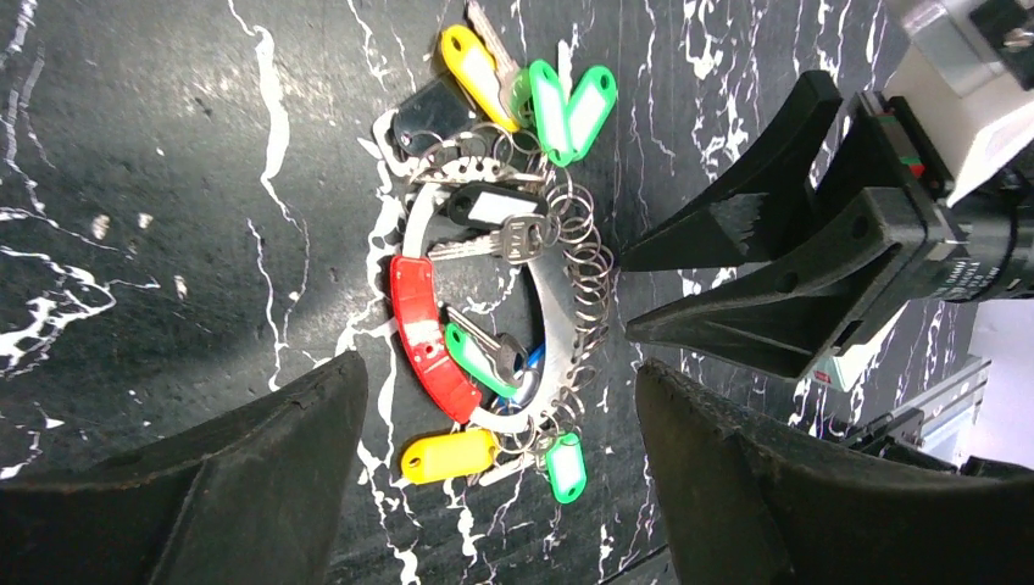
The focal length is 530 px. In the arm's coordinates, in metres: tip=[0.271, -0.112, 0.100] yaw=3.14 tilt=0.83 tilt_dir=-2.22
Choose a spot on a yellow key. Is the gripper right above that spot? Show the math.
Yellow key: pixel (443, 456)
Spot straight below the gripper: (396, 302)
Error right in the image ~ 0.020 m
Error up in the image ~ -0.076 m
Image right, in the arm's axes = (cos(yaw), sin(yaw)) = (cos(3.14), sin(3.14)) = (-1.000, 0.002)
Image up, in the arm's axes = (-sin(yaw), cos(yaw)) = (-0.002, -1.000)
Move = error right * image right + error up * image up = 0.020 * (-1.000, 0.002) + (-0.076) * (-0.002, -1.000) = (-0.020, 0.076) m
New position = tip + move = (0.271, -0.112) + (-0.020, 0.076) = (0.251, -0.036) m
Length of the move = sqrt((-0.020)**2 + 0.076**2) = 0.079 m
Lined up (within 0.02 m)? 0.079 >= 0.02, so no
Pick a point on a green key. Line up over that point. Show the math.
Green key: pixel (565, 463)
Spot straight below the gripper: (396, 302)
Error right in the image ~ 0.095 m
Error up in the image ~ -0.106 m
Image right, in the arm's axes = (cos(yaw), sin(yaw)) = (cos(3.14), sin(3.14)) = (-1.000, 0.002)
Image up, in the arm's axes = (-sin(yaw), cos(yaw)) = (-0.002, -1.000)
Move = error right * image right + error up * image up = 0.095 * (-1.000, 0.002) + (-0.106) * (-0.002, -1.000) = (-0.095, 0.106) m
New position = tip + move = (0.271, -0.112) + (-0.095, 0.106) = (0.176, -0.006) m
Length of the move = sqrt((-0.095)**2 + 0.106**2) = 0.142 m
Lined up to begin with (within 0.02 m)? 0.142 >= 0.02, so no
